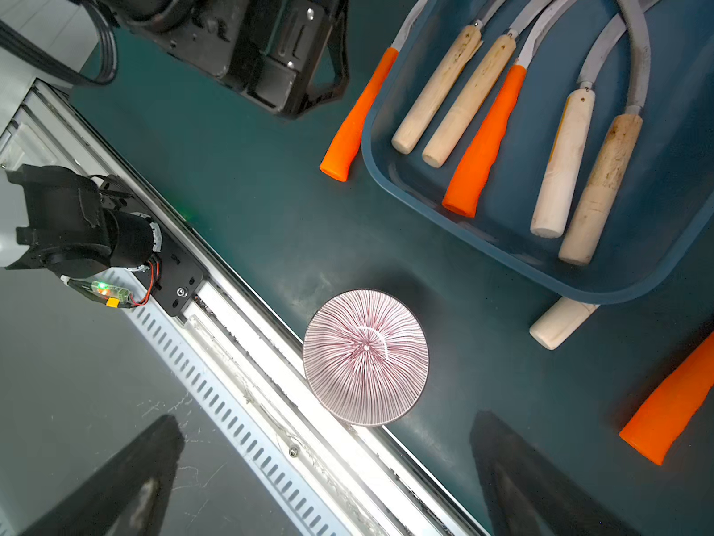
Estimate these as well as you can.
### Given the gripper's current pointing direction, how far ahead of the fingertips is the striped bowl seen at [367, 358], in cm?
About 17.1 centimeters.

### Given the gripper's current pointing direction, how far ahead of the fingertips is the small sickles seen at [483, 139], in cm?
About 24.5 centimeters.

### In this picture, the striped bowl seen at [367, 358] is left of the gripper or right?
Right.

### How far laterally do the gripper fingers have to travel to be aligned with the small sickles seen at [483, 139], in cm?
Right: 15.7 centimeters.

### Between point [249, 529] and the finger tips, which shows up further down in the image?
Point [249, 529].

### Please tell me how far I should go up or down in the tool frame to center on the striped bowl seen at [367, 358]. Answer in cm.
Down: 12.8 centimeters.

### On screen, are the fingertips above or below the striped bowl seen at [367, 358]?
Below.

